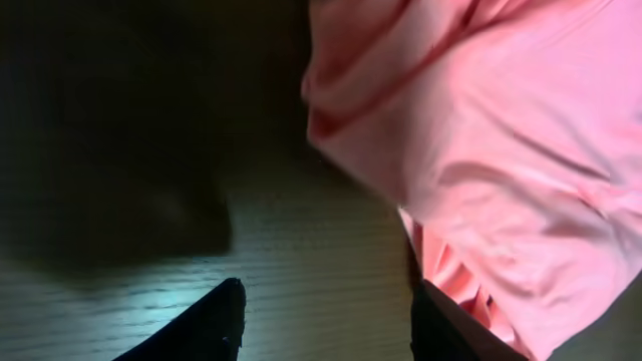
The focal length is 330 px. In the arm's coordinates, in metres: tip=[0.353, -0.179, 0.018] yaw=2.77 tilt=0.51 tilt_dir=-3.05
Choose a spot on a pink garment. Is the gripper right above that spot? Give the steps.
Pink garment: at (473, 95)
Going straight down, the gripper lands at: (287, 256)
Error right in the picture ≈ 0.080 m
Error up in the picture ≈ 0.058 m
Picture right, in the arm's axes = (cos(yaw), sin(yaw)) = (cos(2.77), sin(2.77)) = (-0.932, 0.363)
Picture up, in the arm's axes = (-sin(yaw), cos(yaw)) = (-0.363, -0.932)
Move = error right × picture right + error up × picture up = 0.080 × (-0.932, 0.363) + 0.058 × (-0.363, -0.932) = (-0.096, -0.025) m
Goal = tip + move = (0.353, -0.179) + (-0.096, -0.025) = (0.257, -0.204) m
Length of the move = √((-0.096)² + (-0.025)²) = 0.099 m
Lined up (within 0.02 m)? 0.099 ≥ 0.02, so no
